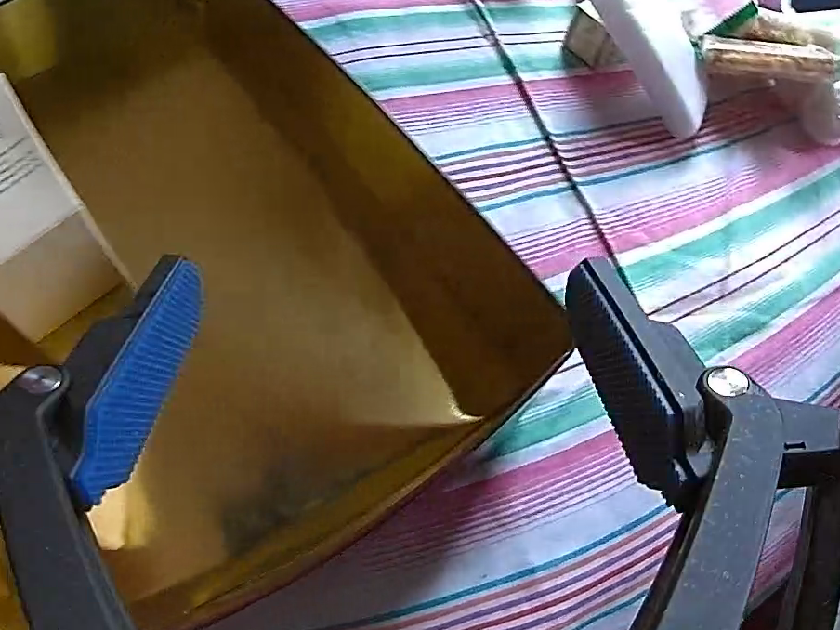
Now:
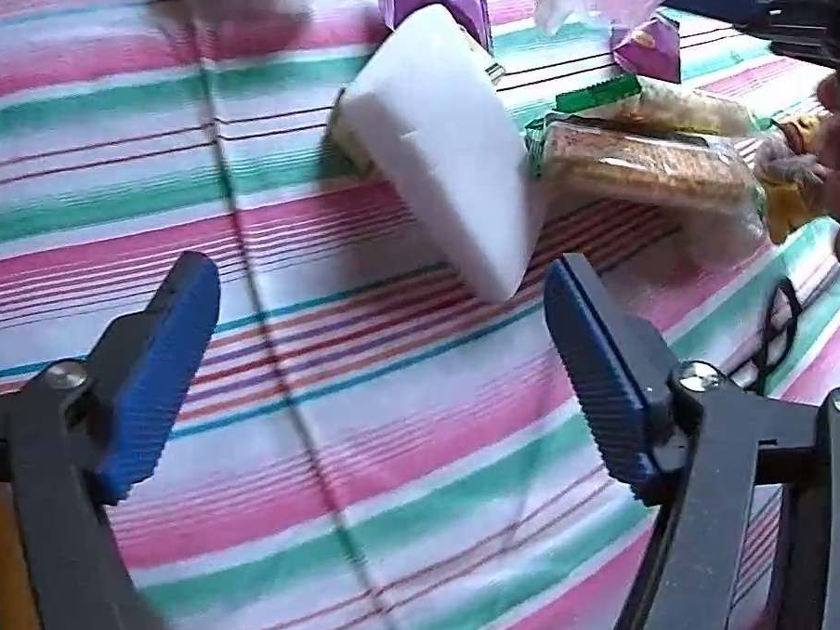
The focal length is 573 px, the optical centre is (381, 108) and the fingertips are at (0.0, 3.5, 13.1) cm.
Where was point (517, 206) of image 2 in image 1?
[696, 79]
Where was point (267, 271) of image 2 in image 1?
[544, 114]
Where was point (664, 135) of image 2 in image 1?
[779, 42]
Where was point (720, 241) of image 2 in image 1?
[824, 118]
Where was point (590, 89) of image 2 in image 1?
[726, 20]
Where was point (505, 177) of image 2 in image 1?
[684, 56]
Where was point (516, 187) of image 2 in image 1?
[694, 66]
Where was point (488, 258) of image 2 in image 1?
[685, 105]
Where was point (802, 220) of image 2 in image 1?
out of view
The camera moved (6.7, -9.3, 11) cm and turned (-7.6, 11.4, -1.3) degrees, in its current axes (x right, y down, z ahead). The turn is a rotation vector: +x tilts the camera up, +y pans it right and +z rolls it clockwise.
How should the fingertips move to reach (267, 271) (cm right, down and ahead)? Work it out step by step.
Same point in image 1: (544, 114)
Lens distortion: small
With the camera's turn undone = (544, 114) rotated by (7.6, -11.4, 1.3) degrees = (427, 41)
Parallax in y = 41 − 271 = -230 px
Pixels from centre = 41 − 108 = -67 px
Depth = (focal length × move down − pixels from centre × move ahead) ÷ parallax = (573 × (-9.3) − (-67) × 11) ÷ (-230) = (-5328.9 − (-737)) ÷ (-230) = -4591.9 ÷ (-230) = 20.0 cm
Right of the camera ≈ -4.2 cm
Down from the camera ≈ 6.0 cm
Offset = (right, down, depth) − fingertips = (-4.2, 6.0, 20.0) − (0.0, 3.5, 13.1) = (-4.2, 2.5, 6.9) cm
Would closing now pinch that exact spot? no
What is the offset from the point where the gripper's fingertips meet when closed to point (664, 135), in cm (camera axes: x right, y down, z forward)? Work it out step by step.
Same point in image 1: (779, 42)
Lens distortion: too large to triangulate
Depth by eye ≈ 23.4 cm
Right of the camera ≈ 12.7 cm
Down from the camera ≈ 1.2 cm
Offset = (right, down, depth) − fingertips = (12.7, 1.2, 23.4) − (0.0, 3.5, 13.1) = (12.7, -2.3, 10.3) cm
Would closing now pinch that exact spot? no
